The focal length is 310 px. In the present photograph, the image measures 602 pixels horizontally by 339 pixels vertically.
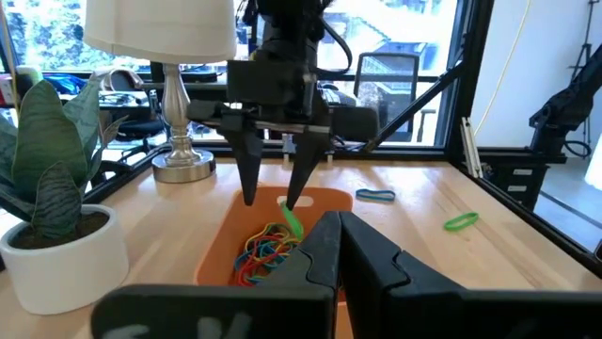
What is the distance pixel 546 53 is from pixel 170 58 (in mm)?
2874

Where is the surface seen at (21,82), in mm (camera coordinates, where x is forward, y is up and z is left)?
(1459, 439, 1366)

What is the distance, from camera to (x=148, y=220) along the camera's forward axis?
471 mm

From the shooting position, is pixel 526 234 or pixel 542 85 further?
pixel 542 85

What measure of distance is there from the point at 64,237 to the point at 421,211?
0.489 m

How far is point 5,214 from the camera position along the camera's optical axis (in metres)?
0.480

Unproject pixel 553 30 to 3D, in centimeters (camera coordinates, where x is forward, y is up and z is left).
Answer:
(227.2, 107.4, -188.3)

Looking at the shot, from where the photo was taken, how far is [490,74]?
7.253 ft

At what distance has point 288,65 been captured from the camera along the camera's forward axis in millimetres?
225

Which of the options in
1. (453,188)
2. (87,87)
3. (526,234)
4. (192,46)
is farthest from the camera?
(453,188)

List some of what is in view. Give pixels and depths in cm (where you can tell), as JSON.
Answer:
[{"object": "bin", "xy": [216, 254], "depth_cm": 28.8}, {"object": "green strip", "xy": [292, 222]}]

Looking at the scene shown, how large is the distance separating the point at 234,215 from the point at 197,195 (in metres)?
0.235

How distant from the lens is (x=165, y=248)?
40.5cm

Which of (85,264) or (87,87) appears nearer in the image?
(85,264)

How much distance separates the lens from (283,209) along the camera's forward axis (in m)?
0.382

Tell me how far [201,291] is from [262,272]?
0.311 m

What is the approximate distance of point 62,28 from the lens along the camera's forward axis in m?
2.923

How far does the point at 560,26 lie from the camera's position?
2267 mm
